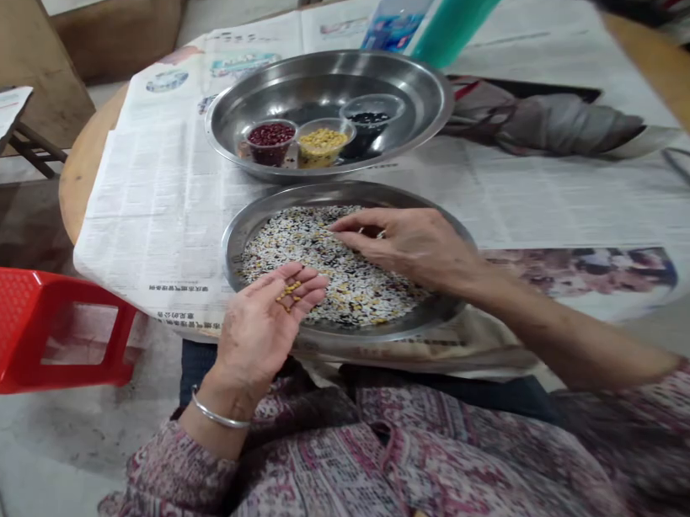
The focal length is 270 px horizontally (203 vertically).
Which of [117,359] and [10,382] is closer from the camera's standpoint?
[10,382]

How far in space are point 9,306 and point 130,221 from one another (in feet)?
1.112

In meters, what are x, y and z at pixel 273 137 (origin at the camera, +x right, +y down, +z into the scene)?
(-0.074, -0.205, 0.361)

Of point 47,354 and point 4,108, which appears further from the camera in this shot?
point 47,354

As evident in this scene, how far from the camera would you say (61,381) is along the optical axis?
1.220 feet

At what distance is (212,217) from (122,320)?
1.768ft

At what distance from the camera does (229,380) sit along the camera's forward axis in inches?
8.44

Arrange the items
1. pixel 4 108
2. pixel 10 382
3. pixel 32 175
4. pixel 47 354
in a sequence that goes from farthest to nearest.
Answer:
1. pixel 32 175
2. pixel 47 354
3. pixel 4 108
4. pixel 10 382

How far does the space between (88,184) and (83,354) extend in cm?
77.1

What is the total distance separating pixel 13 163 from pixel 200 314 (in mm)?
1711

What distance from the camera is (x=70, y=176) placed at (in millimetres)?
343

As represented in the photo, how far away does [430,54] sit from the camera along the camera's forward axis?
0.537m

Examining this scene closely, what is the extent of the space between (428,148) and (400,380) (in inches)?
15.42

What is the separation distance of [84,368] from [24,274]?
0.342 meters

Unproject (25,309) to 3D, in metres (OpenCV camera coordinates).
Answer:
(-0.510, 0.131, 0.286)

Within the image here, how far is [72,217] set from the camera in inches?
12.24

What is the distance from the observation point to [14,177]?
0.800 metres

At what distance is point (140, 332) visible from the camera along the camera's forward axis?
71.2 cm

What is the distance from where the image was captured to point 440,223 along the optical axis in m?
0.316

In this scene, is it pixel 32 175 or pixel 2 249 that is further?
pixel 32 175

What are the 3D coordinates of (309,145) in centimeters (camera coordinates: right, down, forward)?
(-3.5, -19.1, 38.5)

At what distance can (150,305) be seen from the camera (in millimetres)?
297

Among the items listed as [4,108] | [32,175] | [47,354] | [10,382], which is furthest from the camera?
[32,175]
